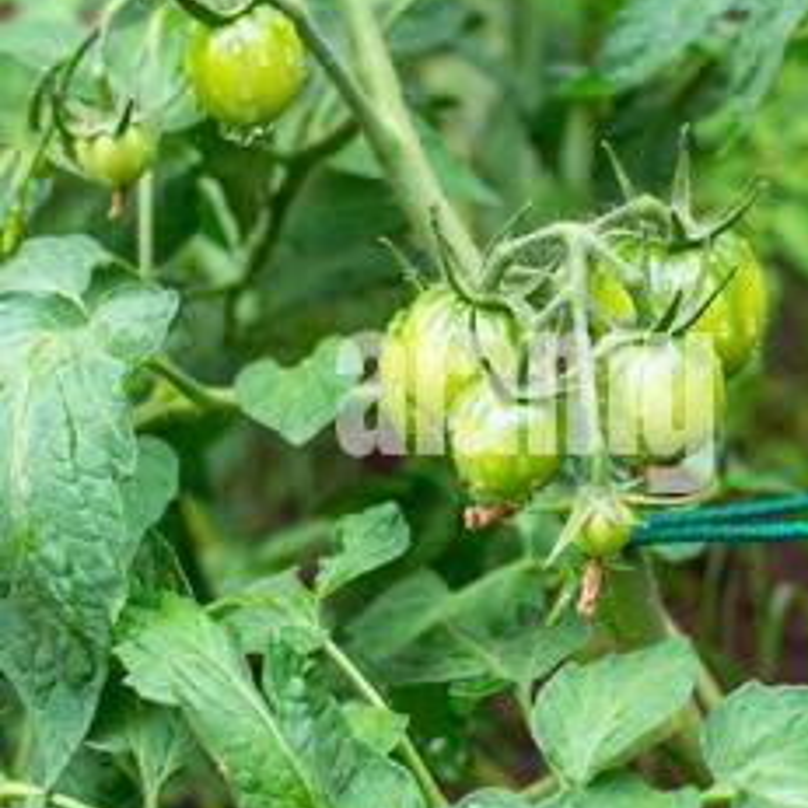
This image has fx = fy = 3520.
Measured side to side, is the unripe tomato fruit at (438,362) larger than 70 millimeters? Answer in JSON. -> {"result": false}
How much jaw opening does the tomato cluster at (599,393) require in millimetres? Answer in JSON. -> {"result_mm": 99}
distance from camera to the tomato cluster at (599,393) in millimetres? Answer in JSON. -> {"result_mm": 889}
